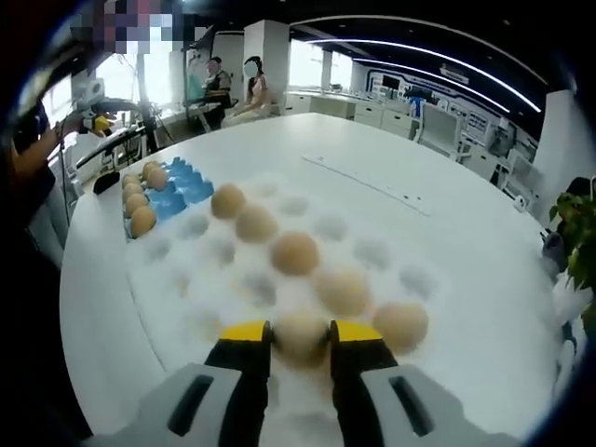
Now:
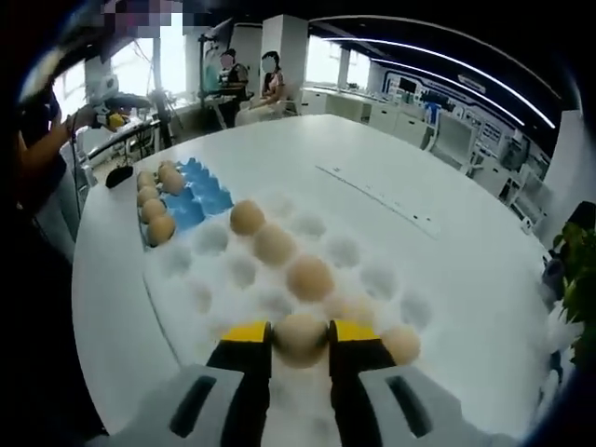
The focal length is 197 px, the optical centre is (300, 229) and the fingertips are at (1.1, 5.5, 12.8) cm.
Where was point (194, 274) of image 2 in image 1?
[173, 258]
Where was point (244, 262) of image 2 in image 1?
[224, 242]
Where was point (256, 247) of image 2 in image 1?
[237, 227]
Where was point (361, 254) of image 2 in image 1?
[352, 231]
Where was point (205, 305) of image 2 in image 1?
[184, 289]
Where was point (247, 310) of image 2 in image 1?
[228, 290]
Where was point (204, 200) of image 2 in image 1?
[186, 191]
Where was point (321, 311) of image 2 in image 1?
[310, 286]
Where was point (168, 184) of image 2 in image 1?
[151, 180]
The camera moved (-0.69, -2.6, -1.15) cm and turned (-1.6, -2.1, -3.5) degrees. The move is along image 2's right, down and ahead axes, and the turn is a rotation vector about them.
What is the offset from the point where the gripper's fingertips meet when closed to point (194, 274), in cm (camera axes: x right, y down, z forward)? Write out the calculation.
Same point in image 1: (173, 258)
Lens distortion: noticeable, but triangulation still works here
Corrected for the turn = (173, 258) rotated by (1.6, 2.1, 3.5) degrees = (182, 244)
Parallax in y = 244 - 274 = -30 px
Pixels from centre = 244 - 229 = 15 px
Depth = (focal length * move down - pixels from centre * move ahead) / parallax = (197 * (-2.6) - 15 * (-1.15)) / (-30) = (-512.2 - (-17.25)) / (-30) = -494.95 / (-30) = 16.5 cm
Right of the camera ≈ -10.2 cm
Down from the camera ≈ 4.3 cm
From the fingertips = (right, down, depth) - fingertips = (-10.2, 4.3, 16.5) - (1.1, 5.5, 12.8) = (-11.3, -1.2, 3.7) cm
If I closed now, would that point be between the fingertips? no
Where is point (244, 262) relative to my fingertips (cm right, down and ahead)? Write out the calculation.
Same point in image 1: (224, 242)
Lens distortion: small
Corrected for the turn = (224, 242) rotated by (1.6, 2.1, 3.5) degrees = (232, 232)
Parallax in y = 232 - 262 = -30 px
Pixels from centre = 232 - 229 = 3 px
Depth = (focal length * move down - pixels from centre * move ahead) / parallax = (197 * (-2.6) - 3 * (-1.15)) / (-30) = (-512.2 - (-3.45)) / (-30) = -508.75 / (-30) = 17.0 cm
Right of the camera ≈ -5.1 cm
Down from the camera ≈ 2.9 cm
From the fingertips = (right, down, depth) - fingertips = (-5.1, 2.9, 17.0) - (1.1, 5.5, 12.8) = (-6.2, -2.6, 4.2) cm
If I closed now, would that point be between the fingertips? no
